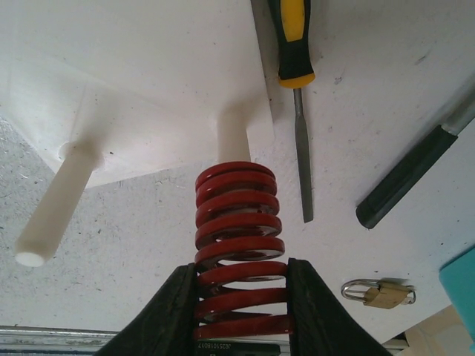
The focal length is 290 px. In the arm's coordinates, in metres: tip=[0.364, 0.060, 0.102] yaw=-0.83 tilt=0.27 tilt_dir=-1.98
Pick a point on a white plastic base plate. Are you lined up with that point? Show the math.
White plastic base plate: pixel (137, 78)
Spot straight below the gripper: (222, 145)
Gap right in the picture ≈ -0.035 m
Gap up in the picture ≈ 0.039 m
Picture right, in the arm's axes = (cos(yaw), sin(yaw)) = (cos(-0.83), sin(-0.83)) = (0.675, -0.738)
Picture up, in the arm's axes = (-sin(yaw), cos(yaw)) = (0.738, 0.675)
Move = gap right × picture right + gap up × picture up = -0.035 × (0.675, -0.738) + 0.039 × (0.738, 0.675) = (0.005, 0.052) m
New position = tip + move = (0.364, 0.060) + (0.005, 0.052) = (0.369, 0.112) m
Length of the move = √(0.005² + 0.052²) = 0.052 m
Lined up (within 0.02 m)? 0.052 ≥ 0.02, so no
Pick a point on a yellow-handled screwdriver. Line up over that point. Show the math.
Yellow-handled screwdriver: pixel (291, 14)
Spot straight below the gripper: (222, 145)
Gap right in the picture ≈ 0.030 m
Gap up in the picture ≈ 0.062 m
Picture right, in the arm's axes = (cos(yaw), sin(yaw)) = (cos(-0.83), sin(-0.83)) = (0.675, -0.738)
Picture up, in the arm's axes = (-sin(yaw), cos(yaw)) = (0.738, 0.675)
Move = gap right × picture right + gap up × picture up = 0.030 × (0.675, -0.738) + 0.062 × (0.738, 0.675) = (0.066, 0.020) m
New position = tip + move = (0.364, 0.060) + (0.066, 0.020) = (0.430, 0.080) m
Length of the move = √(0.066² + 0.020²) = 0.069 m
Lined up before moving (within 0.02 m)? 0.069 ≥ 0.02, so no
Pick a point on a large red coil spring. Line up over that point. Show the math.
Large red coil spring: pixel (238, 224)
Spot straight below the gripper: (222, 145)
Gap right in the picture ≈ 0.001 m
Gap up in the picture ≈ 0.018 m (measured parallel to the ground, though from here the point appears below the landing spot)
Picture right, in the arm's axes = (cos(yaw), sin(yaw)) = (cos(-0.83), sin(-0.83)) = (0.675, -0.738)
Picture up, in the arm's axes = (-sin(yaw), cos(yaw)) = (0.738, 0.675)
Move = gap right × picture right + gap up × picture up = 0.001 × (0.675, -0.738) + 0.018 × (0.738, 0.675) = (0.014, 0.011) m
New position = tip + move = (0.364, 0.060) + (0.014, 0.011) = (0.378, 0.071) m
Length of the move = √(0.014² + 0.011²) = 0.018 m
Lined up before moving (within 0.02 m)? 0.018 < 0.02, so yes
